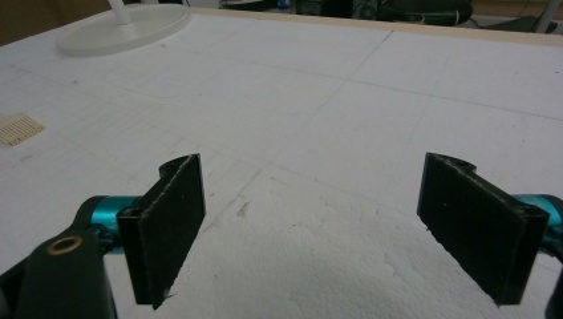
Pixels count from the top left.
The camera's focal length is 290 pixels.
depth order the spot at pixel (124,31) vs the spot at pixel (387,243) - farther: The spot at pixel (124,31)
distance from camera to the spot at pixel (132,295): 13.4 cm
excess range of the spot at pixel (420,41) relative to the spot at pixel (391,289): 18.4 cm
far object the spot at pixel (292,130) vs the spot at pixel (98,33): The spot at pixel (98,33)
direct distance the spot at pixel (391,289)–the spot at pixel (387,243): 2.2 cm
